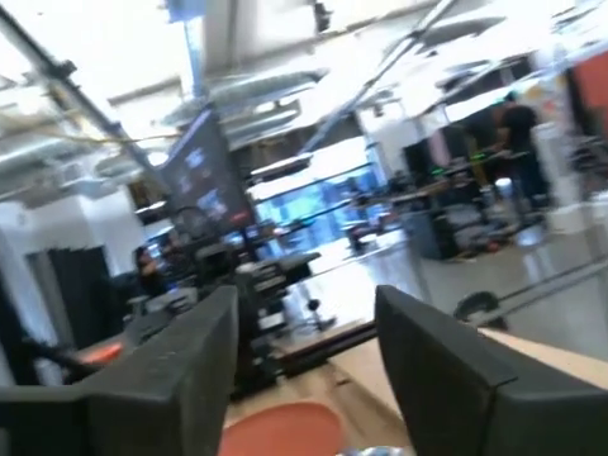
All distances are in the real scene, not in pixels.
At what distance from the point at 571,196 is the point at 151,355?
5.061 metres

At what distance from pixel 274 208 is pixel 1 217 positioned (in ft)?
10.688

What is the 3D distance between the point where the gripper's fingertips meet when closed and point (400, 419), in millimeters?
397

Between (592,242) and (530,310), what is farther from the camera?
(592,242)

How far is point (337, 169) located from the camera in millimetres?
5381

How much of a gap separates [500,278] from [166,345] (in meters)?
3.838

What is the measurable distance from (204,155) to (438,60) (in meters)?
4.788

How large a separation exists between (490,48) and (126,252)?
197.32 inches

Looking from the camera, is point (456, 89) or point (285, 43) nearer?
point (285, 43)

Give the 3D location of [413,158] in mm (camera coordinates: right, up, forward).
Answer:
(1360, 863, 5249)

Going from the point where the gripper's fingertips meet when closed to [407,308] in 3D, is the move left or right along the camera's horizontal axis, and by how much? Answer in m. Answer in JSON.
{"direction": "right", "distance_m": 0.020}

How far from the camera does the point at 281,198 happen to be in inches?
207.30

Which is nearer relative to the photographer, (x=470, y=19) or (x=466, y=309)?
(x=466, y=309)

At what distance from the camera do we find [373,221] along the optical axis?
17.255ft

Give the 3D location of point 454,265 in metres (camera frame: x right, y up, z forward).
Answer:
(1.576, -0.396, 4.449)

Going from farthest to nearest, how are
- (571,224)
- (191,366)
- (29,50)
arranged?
(571,224) → (29,50) → (191,366)

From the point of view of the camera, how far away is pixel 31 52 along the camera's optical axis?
265.5 centimetres

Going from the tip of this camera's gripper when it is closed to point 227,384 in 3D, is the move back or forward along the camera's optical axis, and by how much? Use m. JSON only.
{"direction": "back", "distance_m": 0.020}

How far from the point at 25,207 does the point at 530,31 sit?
19.936 feet

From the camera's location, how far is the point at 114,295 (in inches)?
193.39

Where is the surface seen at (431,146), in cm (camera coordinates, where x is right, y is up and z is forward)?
(155.4, 100.4, 516.9)

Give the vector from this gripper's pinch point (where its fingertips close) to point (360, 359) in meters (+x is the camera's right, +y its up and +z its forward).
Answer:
(0.082, -0.179, 0.518)

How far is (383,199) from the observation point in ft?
17.305

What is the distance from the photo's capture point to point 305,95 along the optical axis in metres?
5.452

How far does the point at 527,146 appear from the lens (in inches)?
184.89

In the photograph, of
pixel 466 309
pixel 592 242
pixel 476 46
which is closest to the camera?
pixel 466 309

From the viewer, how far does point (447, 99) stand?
5.174 metres
